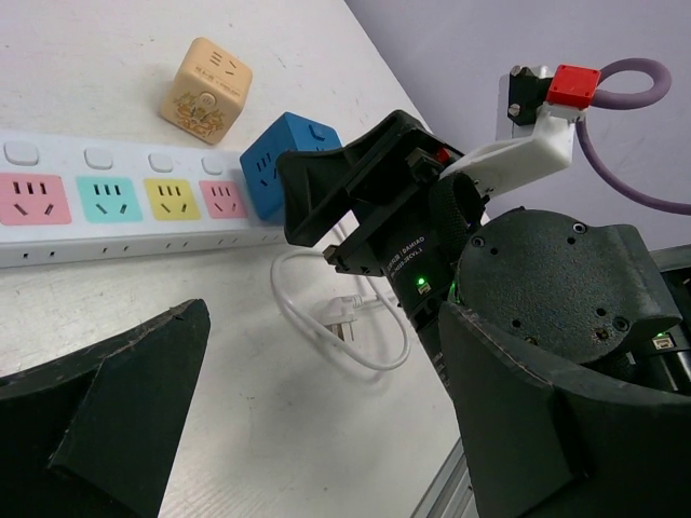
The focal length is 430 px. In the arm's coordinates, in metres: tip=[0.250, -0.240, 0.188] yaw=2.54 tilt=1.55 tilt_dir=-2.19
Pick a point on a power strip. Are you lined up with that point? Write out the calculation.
Power strip: at (80, 199)
Spot straight below the gripper: (153, 425)
Gap right in the picture ≈ -0.088 m
Gap up in the picture ≈ 0.109 m
Picture right, in the arm's axes = (cos(yaw), sin(yaw)) = (cos(2.54), sin(2.54)) = (-0.824, 0.566)
Picture up, in the arm's axes = (-sin(yaw), cos(yaw)) = (-0.566, -0.824)
Move = gap right × picture right + gap up × picture up = -0.088 × (-0.824, 0.566) + 0.109 × (-0.566, -0.824) = (0.011, -0.140) m
Goal = tip + move = (0.250, -0.240) + (0.011, -0.140) = (0.261, -0.380) m
Distance to move = √(0.011² + (-0.140)²) = 0.140 m
Lined up (within 0.02 m)? 0.140 ≥ 0.02, so no
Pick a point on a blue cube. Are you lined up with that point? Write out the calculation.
Blue cube: at (294, 132)
Spot straight below the gripper: (153, 425)
Gap right in the picture ≈ 0.011 m
Gap up in the picture ≈ 0.181 m
Picture right, in the arm's axes = (cos(yaw), sin(yaw)) = (cos(2.54), sin(2.54)) = (-0.824, 0.566)
Picture up, in the arm's axes = (-sin(yaw), cos(yaw)) = (-0.566, -0.824)
Move = gap right × picture right + gap up × picture up = 0.011 × (-0.824, 0.566) + 0.181 × (-0.566, -0.824) = (-0.112, -0.143) m
Goal = tip + move = (0.250, -0.240) + (-0.112, -0.143) = (0.138, -0.383) m
Distance to move = √((-0.112)² + (-0.143)²) = 0.182 m
Lined up (within 0.02 m)? 0.182 ≥ 0.02, so no
